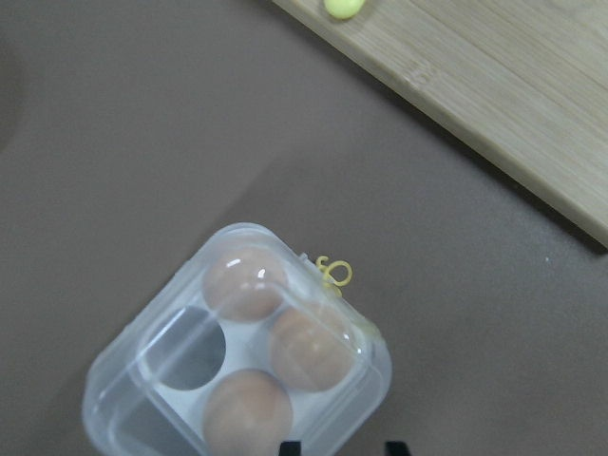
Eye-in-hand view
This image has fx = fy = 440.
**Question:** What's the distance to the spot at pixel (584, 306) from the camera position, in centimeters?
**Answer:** Roughly 23.7 cm.

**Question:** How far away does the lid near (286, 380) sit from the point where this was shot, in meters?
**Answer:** Roughly 0.203 m.

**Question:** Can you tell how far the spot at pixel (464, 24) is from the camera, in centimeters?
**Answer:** Roughly 24.8 cm.

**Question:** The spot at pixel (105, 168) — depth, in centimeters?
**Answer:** Roughly 27.2 cm.

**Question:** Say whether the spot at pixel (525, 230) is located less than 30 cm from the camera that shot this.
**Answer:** Yes.

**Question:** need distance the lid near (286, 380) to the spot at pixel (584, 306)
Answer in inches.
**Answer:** Roughly 6.5 in.

